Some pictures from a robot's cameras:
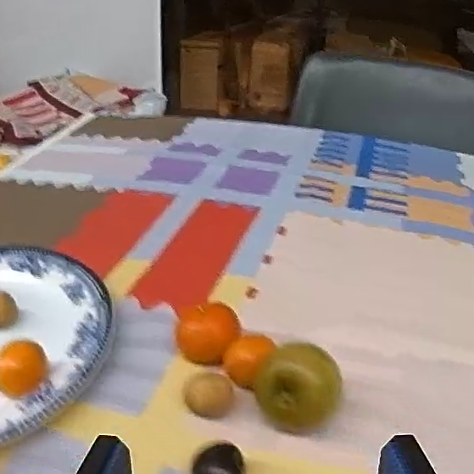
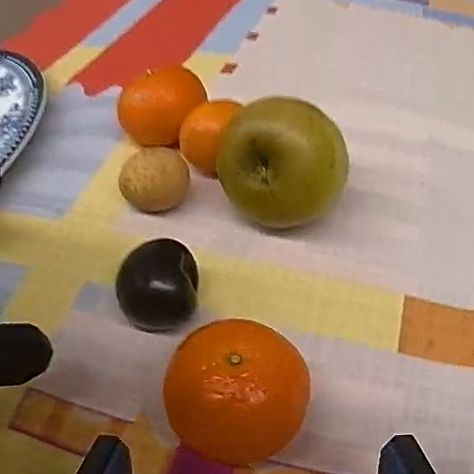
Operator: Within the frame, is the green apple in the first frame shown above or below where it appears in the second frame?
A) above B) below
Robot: B
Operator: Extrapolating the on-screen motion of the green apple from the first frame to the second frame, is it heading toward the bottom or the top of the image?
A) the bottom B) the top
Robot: B
